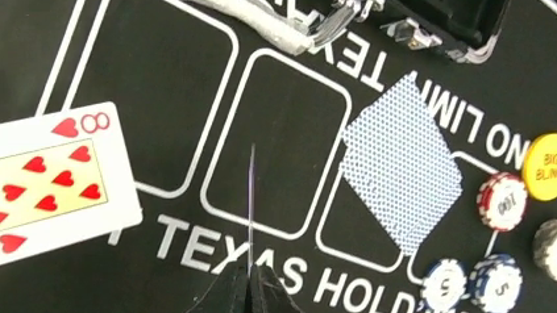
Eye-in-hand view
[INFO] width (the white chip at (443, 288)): 3.8 centimeters
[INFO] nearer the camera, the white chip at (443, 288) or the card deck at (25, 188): the card deck
